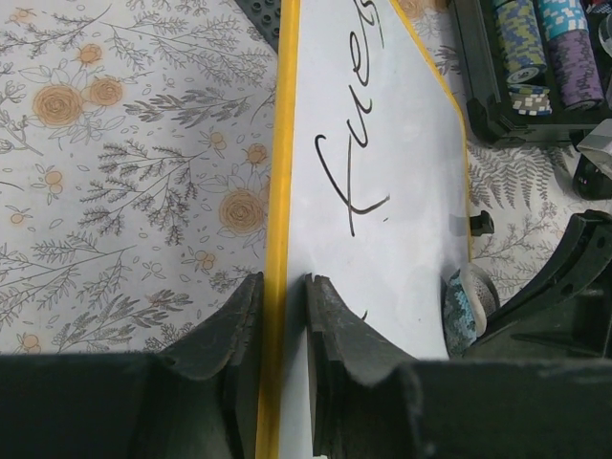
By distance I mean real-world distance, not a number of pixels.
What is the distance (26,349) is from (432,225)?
1.028 ft

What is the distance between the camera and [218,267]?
0.34 meters

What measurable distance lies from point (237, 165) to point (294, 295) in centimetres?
24.6

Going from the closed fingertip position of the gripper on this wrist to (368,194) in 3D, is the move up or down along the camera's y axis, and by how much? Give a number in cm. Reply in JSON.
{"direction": "up", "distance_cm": 3.7}

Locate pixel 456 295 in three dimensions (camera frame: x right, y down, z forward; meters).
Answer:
(0.104, 0.046, 0.285)

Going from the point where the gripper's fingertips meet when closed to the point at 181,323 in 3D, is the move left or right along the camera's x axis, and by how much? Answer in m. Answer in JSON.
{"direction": "left", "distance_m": 0.095}

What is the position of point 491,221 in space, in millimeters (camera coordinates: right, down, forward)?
(172, -7, 384)

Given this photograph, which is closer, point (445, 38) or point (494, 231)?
point (494, 231)

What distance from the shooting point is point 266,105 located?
38.2cm

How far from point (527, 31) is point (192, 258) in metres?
0.36

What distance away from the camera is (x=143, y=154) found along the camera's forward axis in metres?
0.35

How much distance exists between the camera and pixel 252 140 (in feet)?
1.22

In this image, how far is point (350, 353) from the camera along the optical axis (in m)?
0.08

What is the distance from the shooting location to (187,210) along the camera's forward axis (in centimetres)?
34.7

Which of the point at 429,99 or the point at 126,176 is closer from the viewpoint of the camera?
the point at 429,99

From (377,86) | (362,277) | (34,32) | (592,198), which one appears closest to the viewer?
(362,277)

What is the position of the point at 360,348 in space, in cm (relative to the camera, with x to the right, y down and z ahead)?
(1.1, 2.4, 8.2)

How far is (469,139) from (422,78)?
14.4 centimetres

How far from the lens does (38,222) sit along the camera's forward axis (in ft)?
1.05

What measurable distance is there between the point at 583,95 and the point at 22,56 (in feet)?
1.64

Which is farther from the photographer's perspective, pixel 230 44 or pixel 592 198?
pixel 592 198

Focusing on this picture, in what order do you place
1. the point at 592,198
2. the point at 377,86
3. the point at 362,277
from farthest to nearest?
the point at 592,198 → the point at 377,86 → the point at 362,277

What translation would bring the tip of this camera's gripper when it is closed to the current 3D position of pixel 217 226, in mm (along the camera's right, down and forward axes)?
(-70, -23, 200)

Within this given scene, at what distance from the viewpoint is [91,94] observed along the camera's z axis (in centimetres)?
35.1

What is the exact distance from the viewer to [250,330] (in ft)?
0.30

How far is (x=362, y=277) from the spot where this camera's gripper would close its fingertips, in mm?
50

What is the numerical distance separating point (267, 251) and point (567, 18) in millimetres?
419
